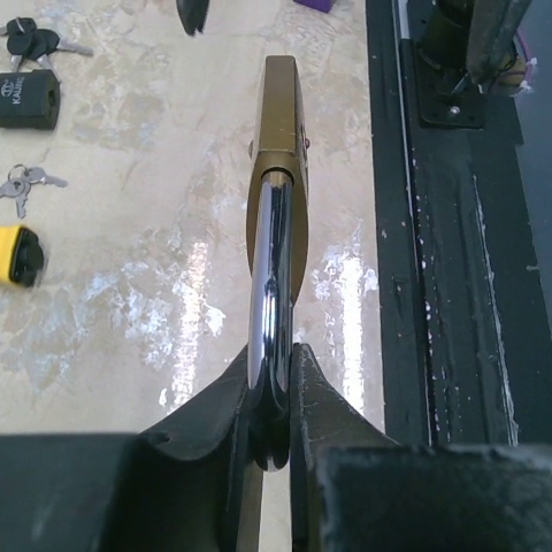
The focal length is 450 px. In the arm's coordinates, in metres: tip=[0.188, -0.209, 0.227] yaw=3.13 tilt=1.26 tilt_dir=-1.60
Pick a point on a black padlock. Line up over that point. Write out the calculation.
Black padlock: pixel (25, 98)
Where the gripper would land: (274, 423)
Offset right in the image ≈ -0.233 m
Offset up in the image ≈ 0.273 m
Image right, in the arm's axes = (cos(yaw), sin(yaw)) = (cos(3.13), sin(3.13)) = (-1.000, 0.012)
Image up, in the arm's axes = (-sin(yaw), cos(yaw)) = (-0.012, -1.000)
Move = offset right × image right + offset up × image up = -0.233 × (-1.000, 0.012) + 0.273 × (-0.012, -1.000) = (0.230, -0.276) m
Target = tip + move = (0.188, -0.209) + (0.230, -0.276) = (0.418, -0.485) m
Length of the move = √(0.230² + (-0.276)²) = 0.359 m
Lined up before moving (within 0.02 m)? 0.359 ≥ 0.02, so no
